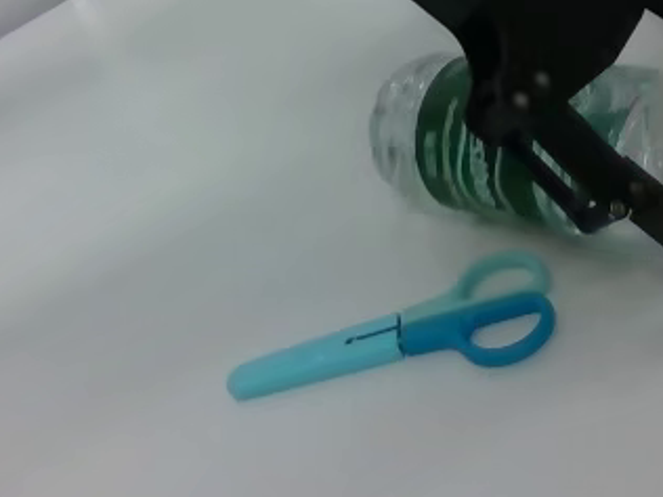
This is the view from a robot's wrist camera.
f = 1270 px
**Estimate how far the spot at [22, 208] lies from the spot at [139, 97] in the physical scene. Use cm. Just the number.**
9.2

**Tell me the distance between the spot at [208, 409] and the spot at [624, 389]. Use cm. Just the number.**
15.5

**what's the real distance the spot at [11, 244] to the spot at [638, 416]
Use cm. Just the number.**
34.8

